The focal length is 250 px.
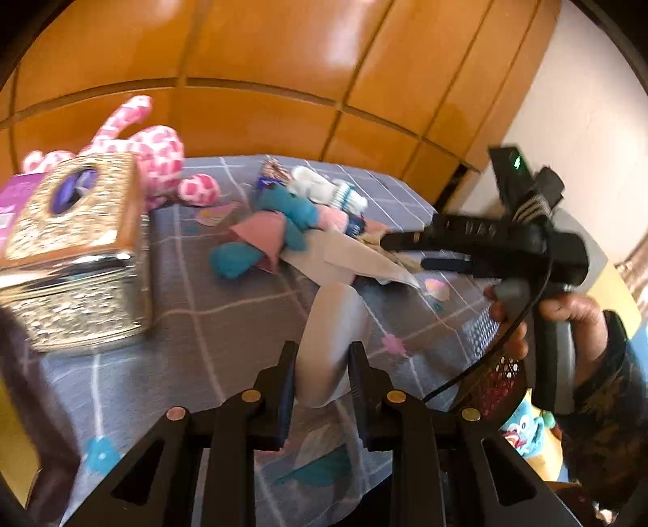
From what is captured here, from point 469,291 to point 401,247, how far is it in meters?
0.320

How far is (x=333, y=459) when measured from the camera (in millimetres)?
159

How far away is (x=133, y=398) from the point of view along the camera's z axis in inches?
5.11

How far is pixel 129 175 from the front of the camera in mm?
144

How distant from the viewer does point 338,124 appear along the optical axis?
1.837ft

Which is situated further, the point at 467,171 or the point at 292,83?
the point at 467,171

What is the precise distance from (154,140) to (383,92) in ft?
1.999

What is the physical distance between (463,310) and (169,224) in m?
0.456

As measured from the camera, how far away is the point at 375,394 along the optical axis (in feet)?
0.262

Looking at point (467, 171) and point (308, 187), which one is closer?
point (308, 187)

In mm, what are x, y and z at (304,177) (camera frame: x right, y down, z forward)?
(-25, -152, 339)

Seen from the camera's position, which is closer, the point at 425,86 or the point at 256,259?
the point at 256,259

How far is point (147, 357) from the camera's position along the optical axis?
15.6cm

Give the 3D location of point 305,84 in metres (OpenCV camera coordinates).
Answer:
(-0.037, -0.446, 0.431)

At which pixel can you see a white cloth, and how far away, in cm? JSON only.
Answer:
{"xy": [336, 324], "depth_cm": 11.6}

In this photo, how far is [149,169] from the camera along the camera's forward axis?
0.204m

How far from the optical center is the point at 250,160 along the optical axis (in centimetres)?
45.7

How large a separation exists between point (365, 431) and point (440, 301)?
0.337 m
